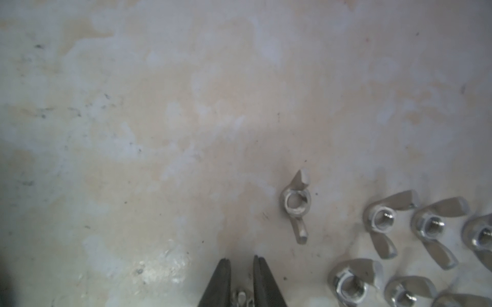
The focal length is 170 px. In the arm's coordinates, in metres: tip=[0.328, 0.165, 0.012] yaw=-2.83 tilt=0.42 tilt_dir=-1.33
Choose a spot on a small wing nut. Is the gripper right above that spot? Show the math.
Small wing nut: pixel (241, 297)
Where the gripper would land: (252, 258)
Offset right in the picture ~ -0.006 m
Offset up in the picture ~ -0.018 m
Picture right, in the arm's axes = (cos(yaw), sin(yaw)) = (cos(-2.83), sin(-2.83)) = (-0.952, -0.307)
Picture up, in the arm's axes = (-sin(yaw), cos(yaw)) = (0.307, -0.952)
Move = offset right * picture right + offset up * picture up = -0.006 * (-0.952, -0.307) + (-0.018) * (0.307, -0.952) = (0.000, 0.019) m
Target = tip + move = (0.328, 0.165) + (0.000, 0.019) = (0.328, 0.184) m
Length of the move = sqrt(0.000**2 + 0.019**2) = 0.019 m
Lined up (within 0.02 m)? 0.019 < 0.02, so yes
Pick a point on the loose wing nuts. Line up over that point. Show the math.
Loose wing nuts: pixel (386, 217)
Where the gripper would land: (252, 258)
Offset right in the picture ~ 0.072 m
Offset up in the picture ~ 0.022 m
Picture right, in the arm's axes = (cos(yaw), sin(yaw)) = (cos(-2.83), sin(-2.83)) = (-0.952, -0.307)
Picture up, in the arm's axes = (-sin(yaw), cos(yaw)) = (0.307, -0.952)
Move = offset right * picture right + offset up * picture up = 0.072 * (-0.952, -0.307) + 0.022 * (0.307, -0.952) = (-0.062, -0.043) m
Target = tip + move = (0.328, 0.165) + (-0.062, -0.043) = (0.266, 0.122) m
Length of the move = sqrt((-0.062)**2 + (-0.043)**2) = 0.075 m
Already lined up (within 0.02 m)? 0.075 >= 0.02, so no
